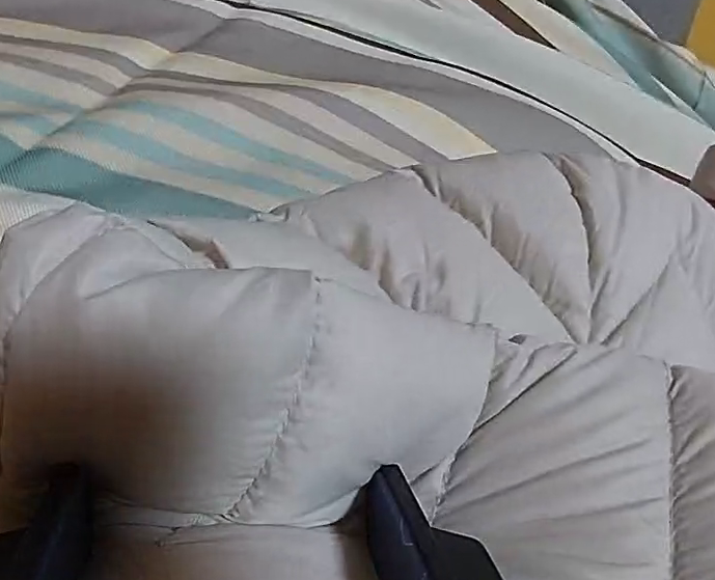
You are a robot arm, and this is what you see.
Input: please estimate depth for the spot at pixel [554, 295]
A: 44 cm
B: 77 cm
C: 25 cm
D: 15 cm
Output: D
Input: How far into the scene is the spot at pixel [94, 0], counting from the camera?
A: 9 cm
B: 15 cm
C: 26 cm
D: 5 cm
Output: C
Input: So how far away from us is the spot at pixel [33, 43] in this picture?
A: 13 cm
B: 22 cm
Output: B
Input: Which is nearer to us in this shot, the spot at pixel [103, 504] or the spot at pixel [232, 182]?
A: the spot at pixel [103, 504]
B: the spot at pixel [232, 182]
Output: A
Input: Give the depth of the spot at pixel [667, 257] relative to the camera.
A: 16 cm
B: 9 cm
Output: A
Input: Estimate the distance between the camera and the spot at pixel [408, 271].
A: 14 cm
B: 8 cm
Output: A
